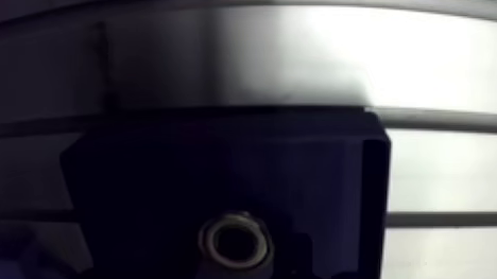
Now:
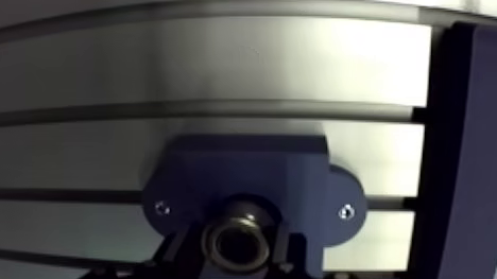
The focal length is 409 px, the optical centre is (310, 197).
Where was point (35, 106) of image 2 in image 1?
out of view
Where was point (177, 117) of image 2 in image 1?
out of view
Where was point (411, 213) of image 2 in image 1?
out of view
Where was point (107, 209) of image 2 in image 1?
out of view
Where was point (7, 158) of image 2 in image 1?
out of view
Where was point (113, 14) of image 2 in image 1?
out of view
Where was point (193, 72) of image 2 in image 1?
out of view
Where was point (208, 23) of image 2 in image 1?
out of view
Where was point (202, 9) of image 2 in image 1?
out of view
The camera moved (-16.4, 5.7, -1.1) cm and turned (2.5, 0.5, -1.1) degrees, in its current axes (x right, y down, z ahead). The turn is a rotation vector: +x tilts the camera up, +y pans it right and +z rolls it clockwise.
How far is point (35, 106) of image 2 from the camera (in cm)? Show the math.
In image 1: out of view, so can't triangulate
Depth ≈ 18.6 cm
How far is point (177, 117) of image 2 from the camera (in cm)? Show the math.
In image 1: out of view, so can't triangulate
Depth ≈ 19.4 cm
